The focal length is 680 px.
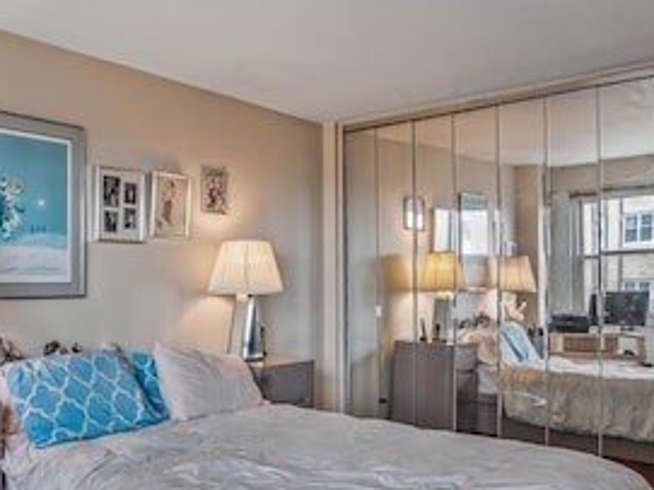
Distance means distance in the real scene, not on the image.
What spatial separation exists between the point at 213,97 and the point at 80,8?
60.7 inches

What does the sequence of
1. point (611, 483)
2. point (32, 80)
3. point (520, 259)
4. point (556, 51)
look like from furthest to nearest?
point (520, 259) > point (556, 51) > point (32, 80) > point (611, 483)

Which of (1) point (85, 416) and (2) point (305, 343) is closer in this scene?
(1) point (85, 416)

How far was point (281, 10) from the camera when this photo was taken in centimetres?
322

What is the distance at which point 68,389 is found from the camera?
2.74 meters

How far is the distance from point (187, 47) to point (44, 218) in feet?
3.90

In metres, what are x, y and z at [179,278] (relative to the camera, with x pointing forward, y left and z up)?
(4.16, 0.94, -0.21)

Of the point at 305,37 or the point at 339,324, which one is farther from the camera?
the point at 339,324

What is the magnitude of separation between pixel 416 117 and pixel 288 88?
1.09m

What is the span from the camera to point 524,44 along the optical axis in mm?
3875

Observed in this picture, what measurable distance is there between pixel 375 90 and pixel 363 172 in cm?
98

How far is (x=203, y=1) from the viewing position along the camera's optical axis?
9.98ft

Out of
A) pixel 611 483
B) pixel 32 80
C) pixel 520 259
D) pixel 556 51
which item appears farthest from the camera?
pixel 520 259

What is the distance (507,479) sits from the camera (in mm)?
2320

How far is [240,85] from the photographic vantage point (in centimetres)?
438

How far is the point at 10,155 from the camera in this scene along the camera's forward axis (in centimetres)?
317

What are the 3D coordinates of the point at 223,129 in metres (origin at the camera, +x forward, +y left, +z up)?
(4.58, 0.73, 0.78)

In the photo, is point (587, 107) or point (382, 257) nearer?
point (587, 107)

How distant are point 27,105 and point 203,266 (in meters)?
1.54

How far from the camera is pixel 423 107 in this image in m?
5.06

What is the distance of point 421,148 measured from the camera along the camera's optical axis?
5.24m

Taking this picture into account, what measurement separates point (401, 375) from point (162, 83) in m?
2.78

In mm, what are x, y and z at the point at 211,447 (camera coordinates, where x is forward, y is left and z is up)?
(2699, 483, -830)
